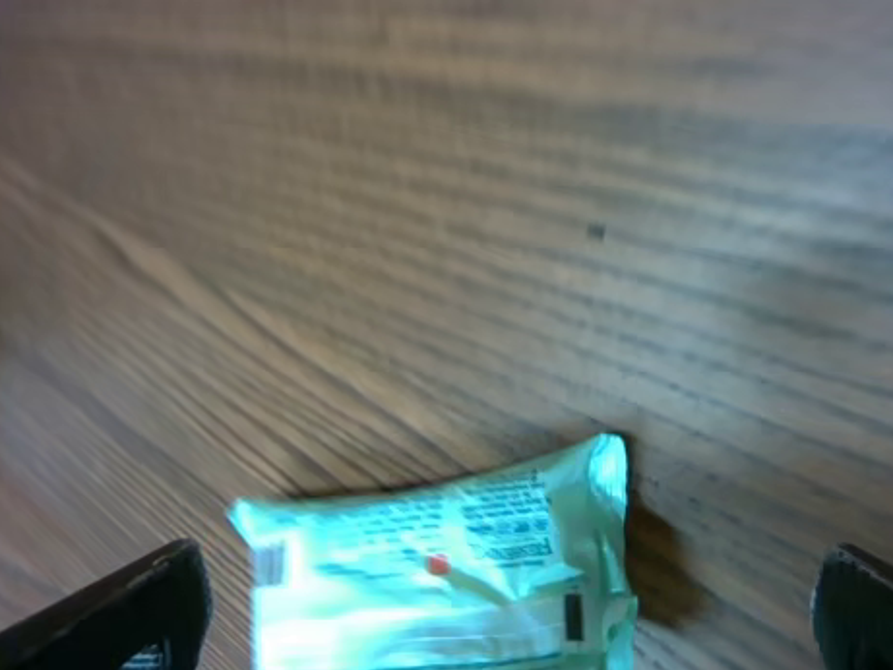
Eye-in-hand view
(1) Determine, in the wrist camera frame, whether the TCP must shift up or down to point straight at the teal snack packet at (442, 589).
(A) up
(B) down
Solution: (B) down
(2) How far must the arm move sideways so the gripper is aligned with the teal snack packet at (442, 589)?
Solution: Left 0.6 in.
(3) Would moving the gripper 3 in in its pointing direction leave it still before the teal snack packet at (442, 589)?
(A) Yes
(B) No
Solution: (B) No
